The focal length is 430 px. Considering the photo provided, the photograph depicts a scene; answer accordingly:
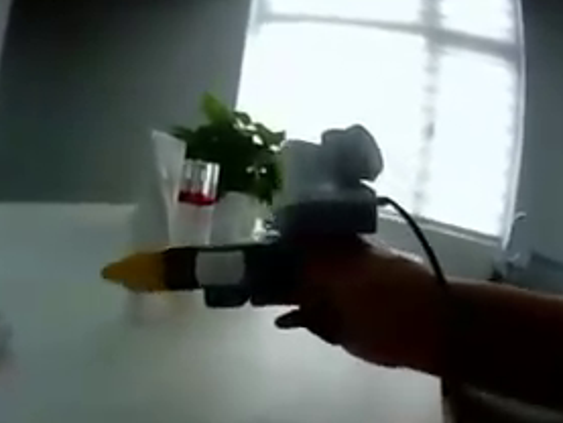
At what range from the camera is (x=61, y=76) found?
287.0 centimetres

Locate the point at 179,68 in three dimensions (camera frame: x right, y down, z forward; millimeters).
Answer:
(-604, -932, 2617)

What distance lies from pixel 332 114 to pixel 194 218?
2121 mm

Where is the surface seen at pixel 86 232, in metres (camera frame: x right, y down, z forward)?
(-0.407, 0.040, 0.837)

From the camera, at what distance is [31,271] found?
0.475m

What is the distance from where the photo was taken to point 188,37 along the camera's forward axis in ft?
8.577

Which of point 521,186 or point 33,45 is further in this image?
point 33,45

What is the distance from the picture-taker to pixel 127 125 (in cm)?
270.2

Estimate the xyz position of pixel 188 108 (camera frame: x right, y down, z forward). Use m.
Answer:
(-0.555, -0.646, 2.594)

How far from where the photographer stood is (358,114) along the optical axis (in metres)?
2.424

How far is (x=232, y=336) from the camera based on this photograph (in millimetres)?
414

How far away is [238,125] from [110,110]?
1.993 meters

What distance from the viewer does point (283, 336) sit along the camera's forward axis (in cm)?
44.7

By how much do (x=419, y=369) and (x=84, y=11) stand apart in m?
3.443

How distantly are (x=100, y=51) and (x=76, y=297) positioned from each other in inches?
113.59

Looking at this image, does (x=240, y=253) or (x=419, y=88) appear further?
(x=419, y=88)

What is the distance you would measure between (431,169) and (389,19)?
0.911 m

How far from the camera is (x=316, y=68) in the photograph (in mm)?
2485

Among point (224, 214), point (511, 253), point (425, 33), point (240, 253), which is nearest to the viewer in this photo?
point (240, 253)

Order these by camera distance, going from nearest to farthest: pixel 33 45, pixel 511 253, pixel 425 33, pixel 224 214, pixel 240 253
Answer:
pixel 240 253 → pixel 224 214 → pixel 511 253 → pixel 425 33 → pixel 33 45

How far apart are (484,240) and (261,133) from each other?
5.379 ft

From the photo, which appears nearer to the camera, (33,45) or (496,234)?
(496,234)

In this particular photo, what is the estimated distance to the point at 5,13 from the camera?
7.659 ft
